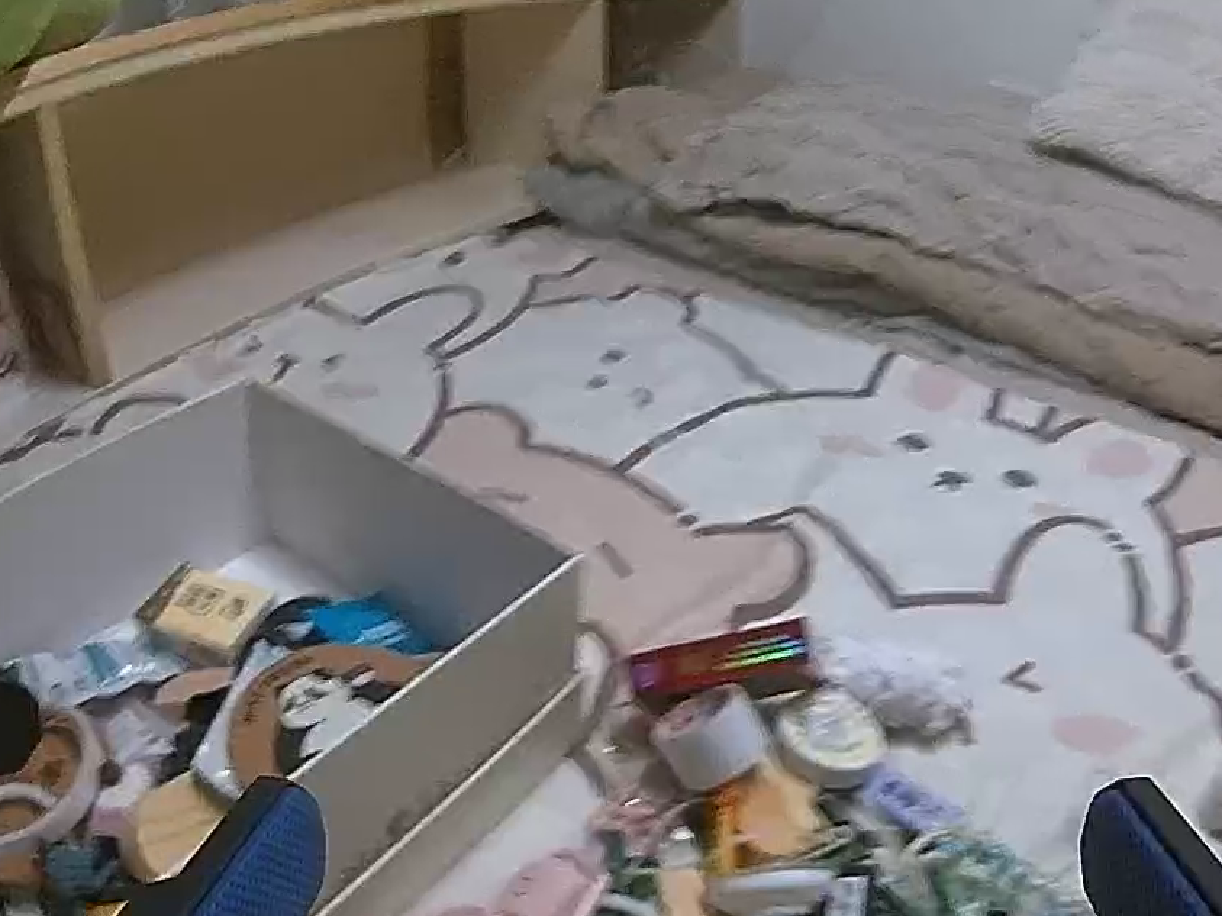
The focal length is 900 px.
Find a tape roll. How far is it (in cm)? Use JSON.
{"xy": [713, 741], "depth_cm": 37.4}
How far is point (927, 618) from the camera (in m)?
0.520
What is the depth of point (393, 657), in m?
0.393
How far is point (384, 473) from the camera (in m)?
0.434
